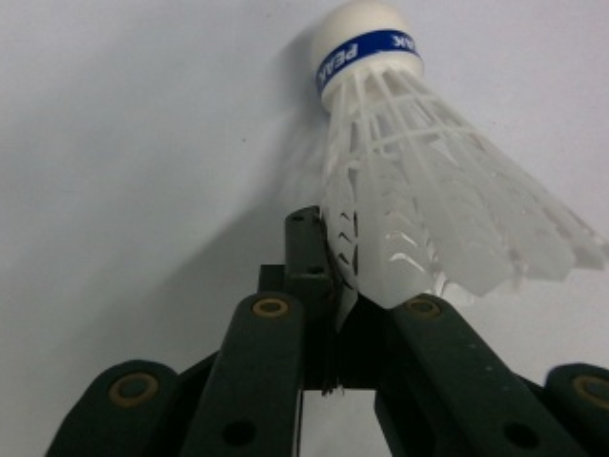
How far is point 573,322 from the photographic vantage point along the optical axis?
12.5cm

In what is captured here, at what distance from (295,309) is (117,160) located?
0.217 feet

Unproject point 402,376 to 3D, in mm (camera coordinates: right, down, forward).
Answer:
(16, 25, 70)

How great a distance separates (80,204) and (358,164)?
7.3 cm

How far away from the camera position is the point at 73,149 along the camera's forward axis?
104 mm

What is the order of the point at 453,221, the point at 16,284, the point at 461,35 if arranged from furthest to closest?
1. the point at 461,35
2. the point at 16,284
3. the point at 453,221

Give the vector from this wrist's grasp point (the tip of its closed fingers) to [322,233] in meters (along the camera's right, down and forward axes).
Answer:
(-0.001, -0.005, -0.023)

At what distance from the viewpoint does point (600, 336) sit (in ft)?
0.414

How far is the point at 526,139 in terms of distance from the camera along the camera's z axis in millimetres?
125

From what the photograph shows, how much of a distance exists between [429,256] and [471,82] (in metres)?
0.071

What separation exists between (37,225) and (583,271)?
15.4cm

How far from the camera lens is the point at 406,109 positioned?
0.263 ft

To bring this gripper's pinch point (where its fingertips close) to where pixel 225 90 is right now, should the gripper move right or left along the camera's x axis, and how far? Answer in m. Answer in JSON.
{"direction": "left", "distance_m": 0.026}

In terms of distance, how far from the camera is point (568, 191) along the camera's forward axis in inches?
4.98

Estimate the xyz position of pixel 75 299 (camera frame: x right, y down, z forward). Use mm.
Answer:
(-59, 18, 103)

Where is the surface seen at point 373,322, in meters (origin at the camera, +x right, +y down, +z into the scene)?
(0.013, 0.018, 0.080)

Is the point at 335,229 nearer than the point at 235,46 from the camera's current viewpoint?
Yes

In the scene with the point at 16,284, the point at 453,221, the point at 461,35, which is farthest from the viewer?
the point at 461,35

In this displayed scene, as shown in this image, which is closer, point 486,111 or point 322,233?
point 322,233

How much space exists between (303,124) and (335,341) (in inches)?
2.40

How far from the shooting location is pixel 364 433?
113mm

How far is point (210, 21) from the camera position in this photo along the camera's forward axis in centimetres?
11.2

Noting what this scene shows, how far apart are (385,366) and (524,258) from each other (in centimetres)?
3.2

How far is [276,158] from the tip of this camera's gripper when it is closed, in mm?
28

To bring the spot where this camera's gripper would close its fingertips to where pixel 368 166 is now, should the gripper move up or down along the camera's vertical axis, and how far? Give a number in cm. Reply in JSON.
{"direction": "up", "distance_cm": 1.8}

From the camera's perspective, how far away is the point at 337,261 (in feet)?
0.277

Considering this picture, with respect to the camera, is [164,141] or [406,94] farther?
[164,141]
